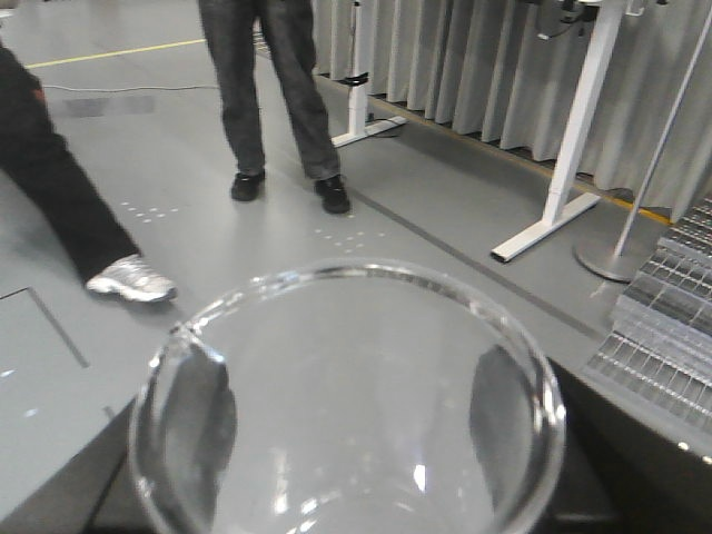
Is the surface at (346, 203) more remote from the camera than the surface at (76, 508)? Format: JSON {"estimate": true}
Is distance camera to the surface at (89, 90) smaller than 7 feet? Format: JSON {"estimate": false}
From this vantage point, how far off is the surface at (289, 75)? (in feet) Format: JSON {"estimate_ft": 6.0}
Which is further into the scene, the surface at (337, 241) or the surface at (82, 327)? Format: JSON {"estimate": "surface at (337, 241)"}
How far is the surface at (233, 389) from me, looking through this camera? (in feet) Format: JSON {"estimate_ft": 0.3}
